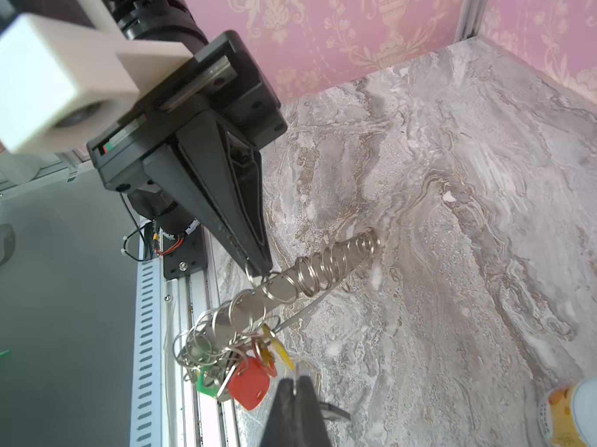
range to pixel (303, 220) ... 0.495 m
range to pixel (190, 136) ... 0.145 m
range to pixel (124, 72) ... 0.094 m
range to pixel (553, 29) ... 0.588 m
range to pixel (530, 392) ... 0.319 m
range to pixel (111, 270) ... 0.499 m
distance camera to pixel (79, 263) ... 0.519 m
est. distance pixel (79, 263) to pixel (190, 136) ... 0.516 m
